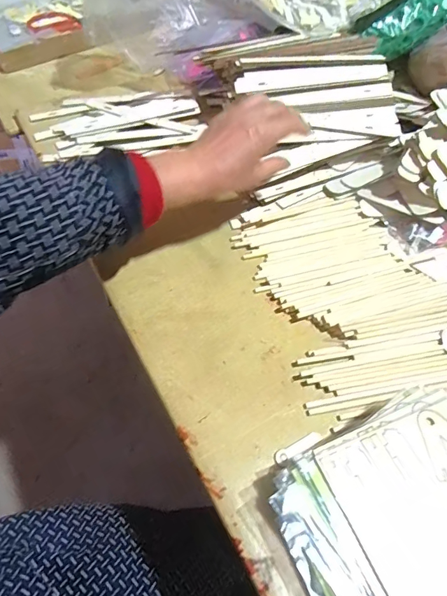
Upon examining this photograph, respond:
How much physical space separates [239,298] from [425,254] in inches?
8.92

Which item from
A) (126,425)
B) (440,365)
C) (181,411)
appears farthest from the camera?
(126,425)

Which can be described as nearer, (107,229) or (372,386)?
(107,229)

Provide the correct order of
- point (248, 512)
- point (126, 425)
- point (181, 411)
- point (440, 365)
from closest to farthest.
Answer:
point (248, 512)
point (181, 411)
point (440, 365)
point (126, 425)

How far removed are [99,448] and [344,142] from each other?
2.924ft

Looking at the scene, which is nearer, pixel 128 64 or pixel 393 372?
pixel 393 372

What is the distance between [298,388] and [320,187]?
276 millimetres

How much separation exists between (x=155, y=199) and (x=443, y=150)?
35.7 centimetres

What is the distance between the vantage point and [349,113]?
0.543 meters

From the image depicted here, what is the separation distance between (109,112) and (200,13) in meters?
0.236

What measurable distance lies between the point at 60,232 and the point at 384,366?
31.8cm

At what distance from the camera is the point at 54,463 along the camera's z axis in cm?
100.6

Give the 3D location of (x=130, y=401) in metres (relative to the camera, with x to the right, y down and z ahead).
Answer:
(-0.243, 0.269, 1.072)

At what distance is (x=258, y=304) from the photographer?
444mm

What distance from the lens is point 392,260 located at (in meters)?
0.480

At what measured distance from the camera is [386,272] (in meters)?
0.468

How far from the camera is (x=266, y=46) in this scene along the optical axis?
575 millimetres

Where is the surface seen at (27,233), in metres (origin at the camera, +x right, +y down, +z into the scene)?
(-0.153, -0.051, 0.314)

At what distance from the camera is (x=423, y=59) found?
0.671 metres

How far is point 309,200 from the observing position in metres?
0.528

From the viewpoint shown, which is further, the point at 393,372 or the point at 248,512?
the point at 393,372

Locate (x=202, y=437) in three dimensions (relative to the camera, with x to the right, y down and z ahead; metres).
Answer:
(-0.019, 0.119, 0.356)

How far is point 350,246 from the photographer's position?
1.596 feet
